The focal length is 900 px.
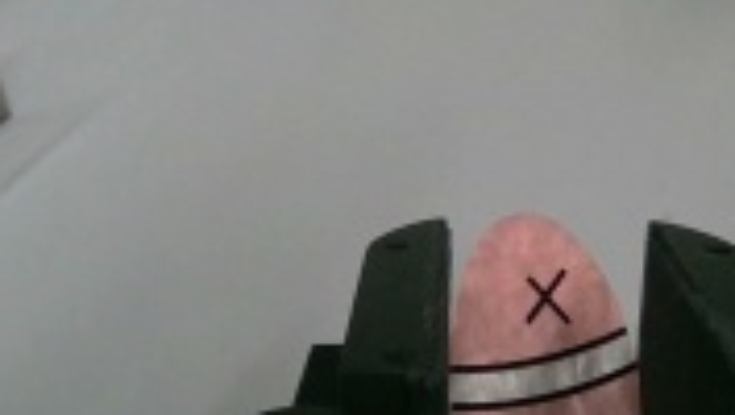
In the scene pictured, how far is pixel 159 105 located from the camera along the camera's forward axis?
7.97 inches

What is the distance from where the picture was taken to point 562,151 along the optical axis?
0.657ft

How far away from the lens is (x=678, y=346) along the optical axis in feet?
0.268

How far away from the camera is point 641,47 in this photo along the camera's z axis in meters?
0.223

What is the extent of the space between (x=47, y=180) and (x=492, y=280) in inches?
4.69

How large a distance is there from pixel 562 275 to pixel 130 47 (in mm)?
143

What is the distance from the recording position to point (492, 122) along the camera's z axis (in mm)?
204

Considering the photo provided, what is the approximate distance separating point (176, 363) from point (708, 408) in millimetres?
111

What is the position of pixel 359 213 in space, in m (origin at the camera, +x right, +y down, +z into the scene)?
(-0.001, 0.001, 0.187)

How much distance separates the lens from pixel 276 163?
0.194 meters

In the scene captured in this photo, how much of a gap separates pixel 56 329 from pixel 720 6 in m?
0.181

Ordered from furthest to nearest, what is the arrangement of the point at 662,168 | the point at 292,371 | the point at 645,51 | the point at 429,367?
the point at 645,51, the point at 662,168, the point at 292,371, the point at 429,367

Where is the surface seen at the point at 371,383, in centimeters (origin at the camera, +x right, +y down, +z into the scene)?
(0.0, 1.4, 7.4)

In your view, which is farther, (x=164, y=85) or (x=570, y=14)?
(x=570, y=14)

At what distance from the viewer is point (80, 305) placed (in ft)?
0.561

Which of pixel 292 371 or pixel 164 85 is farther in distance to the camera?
pixel 164 85

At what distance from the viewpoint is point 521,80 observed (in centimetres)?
21.3

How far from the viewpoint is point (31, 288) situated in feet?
0.568

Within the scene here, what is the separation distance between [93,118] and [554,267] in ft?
0.427

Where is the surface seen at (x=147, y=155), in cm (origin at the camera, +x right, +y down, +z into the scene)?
(-4.5, -1.1, 19.4)

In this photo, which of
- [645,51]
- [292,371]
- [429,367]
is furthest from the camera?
[645,51]

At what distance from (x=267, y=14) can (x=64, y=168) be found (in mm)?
62
